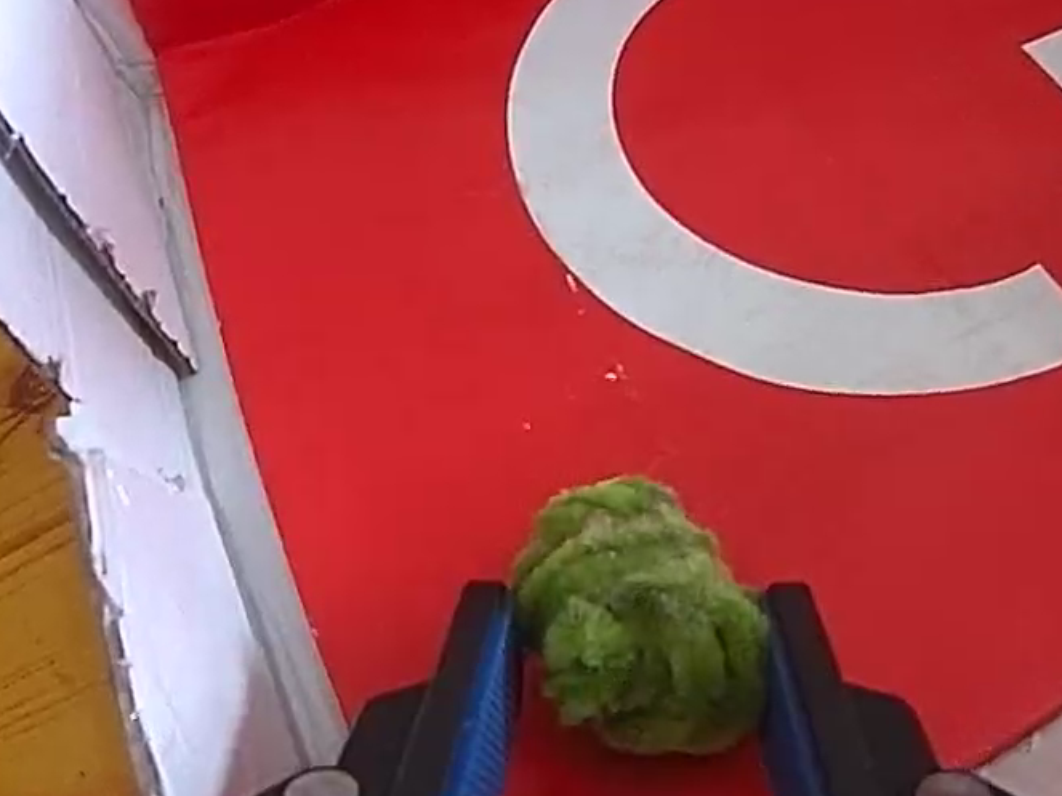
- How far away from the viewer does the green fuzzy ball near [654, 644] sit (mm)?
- Approx. 108 mm
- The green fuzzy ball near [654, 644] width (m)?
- Approx. 0.024 m
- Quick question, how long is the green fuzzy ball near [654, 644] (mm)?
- Approx. 35 mm
